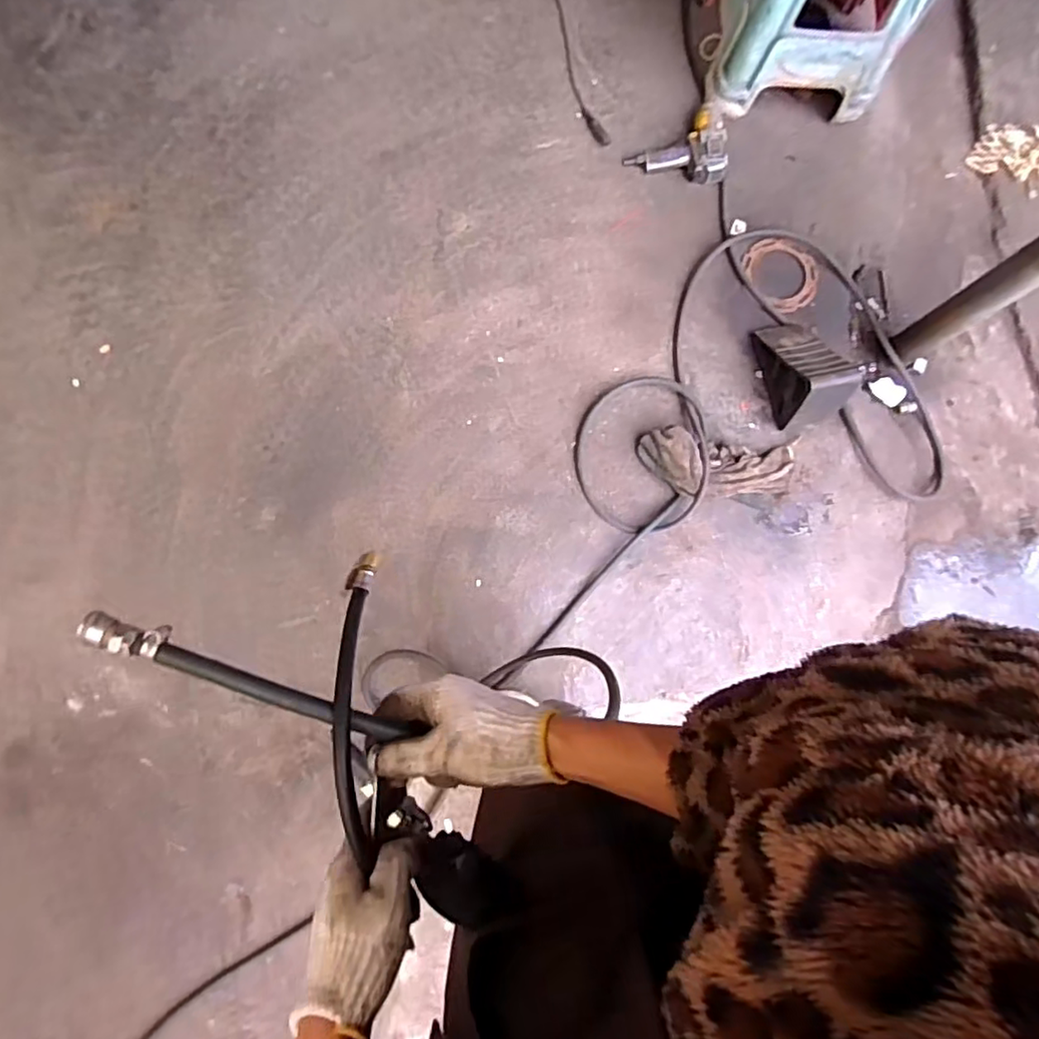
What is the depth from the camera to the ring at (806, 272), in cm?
149.8
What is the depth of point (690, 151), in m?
1.442
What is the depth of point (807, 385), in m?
1.324
